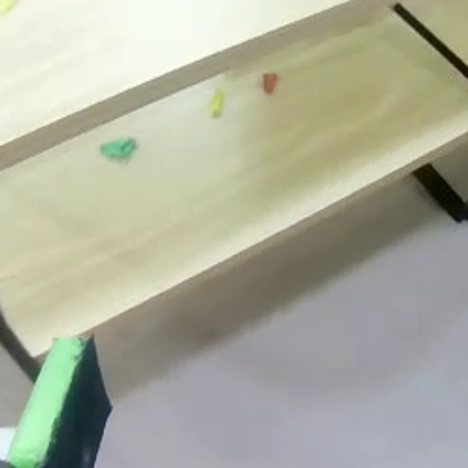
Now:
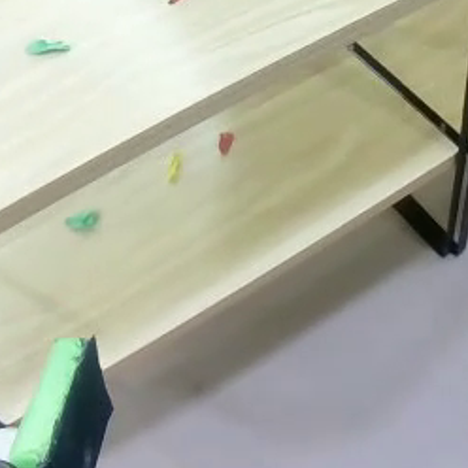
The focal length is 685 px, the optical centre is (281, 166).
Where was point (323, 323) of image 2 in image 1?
[340, 279]
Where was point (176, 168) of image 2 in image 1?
[219, 104]
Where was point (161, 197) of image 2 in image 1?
[203, 131]
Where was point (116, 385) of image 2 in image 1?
[123, 331]
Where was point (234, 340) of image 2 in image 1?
[250, 291]
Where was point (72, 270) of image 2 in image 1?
[107, 199]
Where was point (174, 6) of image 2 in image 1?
out of view
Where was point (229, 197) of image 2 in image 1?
[275, 136]
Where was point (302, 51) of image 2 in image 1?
out of view
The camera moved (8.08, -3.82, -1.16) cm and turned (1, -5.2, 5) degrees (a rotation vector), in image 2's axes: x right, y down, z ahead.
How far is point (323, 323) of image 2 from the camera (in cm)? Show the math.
Same point in image 1: (340, 279)
Lens distortion: small
With the camera's turn undone = (340, 279) rotated by (-1, 5.2, -5) degrees = (414, 284)
Shift in x = 414 − 323 = 91 px
Pixels from centre = 414 − 281 = 133 px
Depth = (focal length × move right − pixels from centre × move ahead) ÷ shift = (685 × 8.08 − 133 × (-1.16)) ÷ 91 = (5534.8 − (-154.28)) ÷ 91 = 5689.08 ÷ 91 = 62.5 cm
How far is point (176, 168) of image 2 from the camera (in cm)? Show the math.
Same point in image 1: (219, 104)
Lens distortion: small
With the camera's turn undone = (219, 104) rotated by (-1, 5.2, -5) degrees = (277, 119)
Shift in x = 277 − 176 = 101 px
Pixels from centre = 277 − 281 = -4 px
Depth = (focal length × move right − pixels from centre × move ahead) ÷ shift = (685 × 8.08 − (-4) × (-1.16)) ÷ 101 = (5534.8 − 4.64) ÷ 101 = 5530.16 ÷ 101 = 54.8 cm
